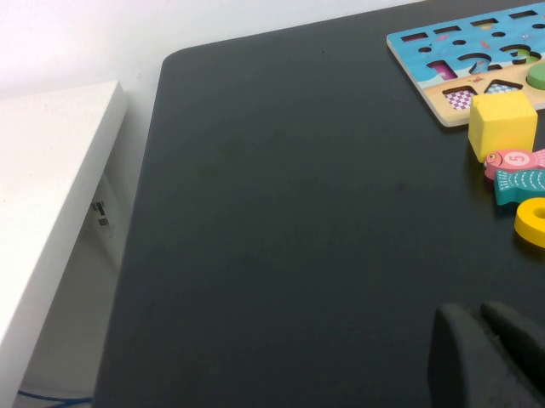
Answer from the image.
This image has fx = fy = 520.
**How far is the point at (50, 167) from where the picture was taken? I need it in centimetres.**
about 50.2 cm

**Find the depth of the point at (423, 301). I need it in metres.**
about 0.288 m

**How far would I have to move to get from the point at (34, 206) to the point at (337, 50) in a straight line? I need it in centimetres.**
about 34.0 cm

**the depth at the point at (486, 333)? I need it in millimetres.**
about 97 mm

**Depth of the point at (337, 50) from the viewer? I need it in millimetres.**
about 559 mm

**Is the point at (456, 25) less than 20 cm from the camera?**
nope

